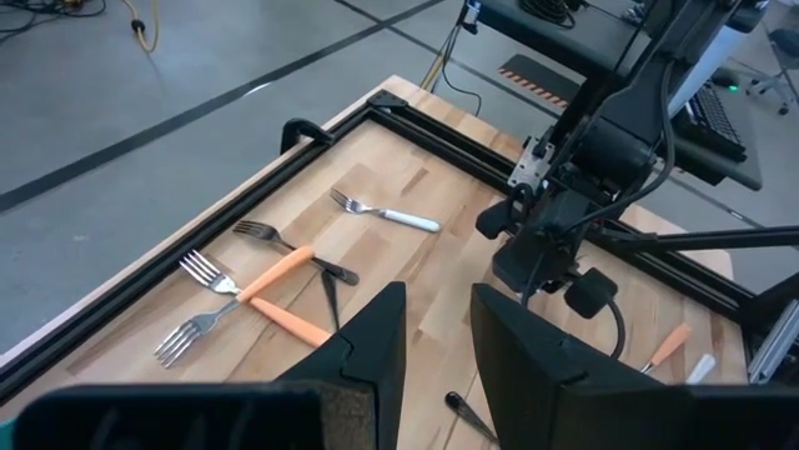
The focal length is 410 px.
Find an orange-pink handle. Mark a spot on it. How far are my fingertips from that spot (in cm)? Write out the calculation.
Where the fingertips would meet: at (440, 299), depth ~ 11.0 cm
Orange-pink handle: at (301, 255), depth ~ 50.3 cm
Ahead = object depth - fingertip depth = 50.3 - 11.0 = 39.3 cm
Right of the fingertips ~ -13.6 cm
Down from the fingertips ~ 1.4 cm
Straight-line distance = sqrt(ahead**2 + right**2 + down**2) = sqrt(39.3**2 + (-13.6)**2 + 1.4**2) = 41.6 cm
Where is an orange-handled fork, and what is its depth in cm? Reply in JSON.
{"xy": [197, 266], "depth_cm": 46.9}
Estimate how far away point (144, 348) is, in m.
0.406
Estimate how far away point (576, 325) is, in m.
0.566
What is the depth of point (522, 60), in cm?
311.7
